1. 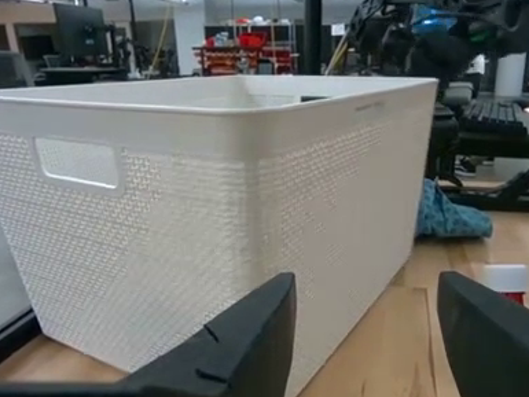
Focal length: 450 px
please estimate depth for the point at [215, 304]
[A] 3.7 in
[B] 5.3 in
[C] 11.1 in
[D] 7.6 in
C
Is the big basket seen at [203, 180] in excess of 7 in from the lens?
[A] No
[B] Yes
B
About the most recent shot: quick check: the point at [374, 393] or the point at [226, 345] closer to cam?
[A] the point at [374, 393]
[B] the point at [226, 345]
B
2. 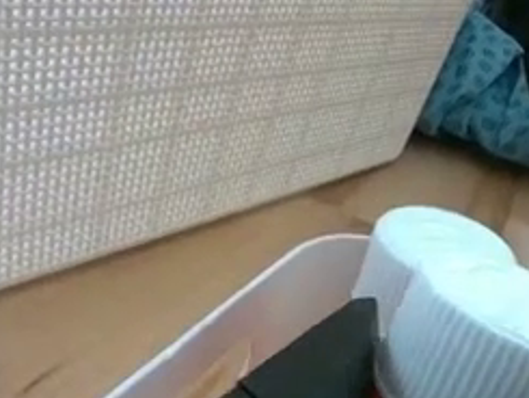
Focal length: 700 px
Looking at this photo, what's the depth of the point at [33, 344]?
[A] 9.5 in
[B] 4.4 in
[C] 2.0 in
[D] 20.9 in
A
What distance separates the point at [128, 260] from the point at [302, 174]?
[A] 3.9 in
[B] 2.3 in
A
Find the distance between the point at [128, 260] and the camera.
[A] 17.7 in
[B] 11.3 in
B
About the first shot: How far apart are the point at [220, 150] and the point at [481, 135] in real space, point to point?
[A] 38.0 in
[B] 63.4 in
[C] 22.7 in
A
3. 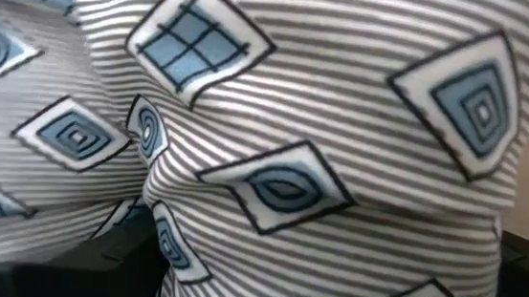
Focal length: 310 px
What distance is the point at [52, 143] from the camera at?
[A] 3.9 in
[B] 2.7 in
B
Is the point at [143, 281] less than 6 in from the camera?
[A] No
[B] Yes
B
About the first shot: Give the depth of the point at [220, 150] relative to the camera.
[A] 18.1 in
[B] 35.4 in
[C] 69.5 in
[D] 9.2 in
D
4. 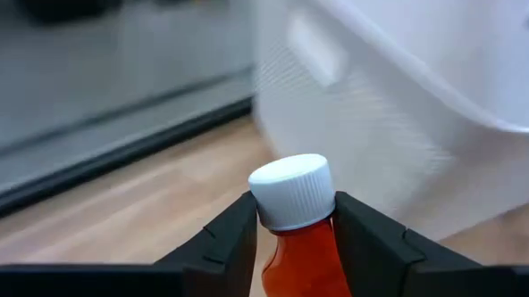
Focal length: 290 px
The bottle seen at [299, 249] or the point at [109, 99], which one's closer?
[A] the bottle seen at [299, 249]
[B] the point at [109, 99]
A
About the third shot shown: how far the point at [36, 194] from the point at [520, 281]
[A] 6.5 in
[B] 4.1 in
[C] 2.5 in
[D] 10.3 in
B
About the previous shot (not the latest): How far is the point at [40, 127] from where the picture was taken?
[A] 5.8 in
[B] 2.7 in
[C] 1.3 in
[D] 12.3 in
B
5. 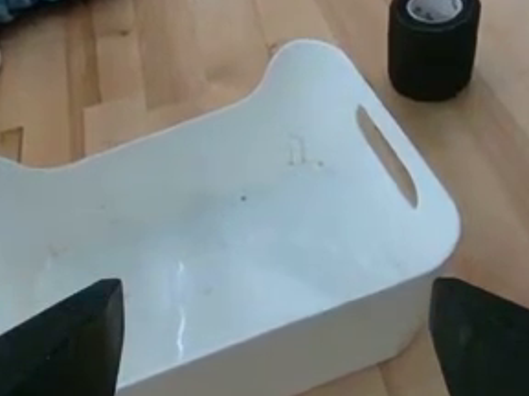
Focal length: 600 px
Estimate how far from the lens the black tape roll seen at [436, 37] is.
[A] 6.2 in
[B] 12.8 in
B
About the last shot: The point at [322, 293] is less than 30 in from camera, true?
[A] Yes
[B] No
A
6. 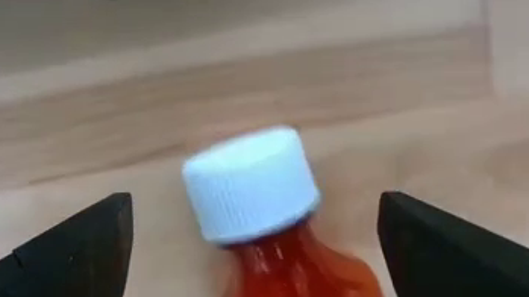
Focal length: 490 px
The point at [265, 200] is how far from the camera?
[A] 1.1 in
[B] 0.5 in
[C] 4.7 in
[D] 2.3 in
C
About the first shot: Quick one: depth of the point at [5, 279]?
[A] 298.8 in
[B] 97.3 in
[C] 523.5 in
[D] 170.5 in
B
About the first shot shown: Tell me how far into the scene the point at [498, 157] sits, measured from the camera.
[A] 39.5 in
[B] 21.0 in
A
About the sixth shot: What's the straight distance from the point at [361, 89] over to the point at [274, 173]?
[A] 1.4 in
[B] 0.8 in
A
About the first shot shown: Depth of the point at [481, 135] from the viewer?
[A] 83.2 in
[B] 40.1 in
B
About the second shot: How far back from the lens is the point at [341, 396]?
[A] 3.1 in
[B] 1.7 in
A
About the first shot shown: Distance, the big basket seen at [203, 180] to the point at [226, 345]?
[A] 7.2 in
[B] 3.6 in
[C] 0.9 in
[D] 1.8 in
A
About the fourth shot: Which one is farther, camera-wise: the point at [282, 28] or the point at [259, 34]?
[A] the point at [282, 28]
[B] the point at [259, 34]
B
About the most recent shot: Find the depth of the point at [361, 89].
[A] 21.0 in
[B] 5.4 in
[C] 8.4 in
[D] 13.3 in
B
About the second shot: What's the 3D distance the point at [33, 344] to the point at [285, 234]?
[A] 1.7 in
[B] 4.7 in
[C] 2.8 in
B
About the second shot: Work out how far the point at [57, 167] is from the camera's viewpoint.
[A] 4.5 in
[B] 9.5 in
B
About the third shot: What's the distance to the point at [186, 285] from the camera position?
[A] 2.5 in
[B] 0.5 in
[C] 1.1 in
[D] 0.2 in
A
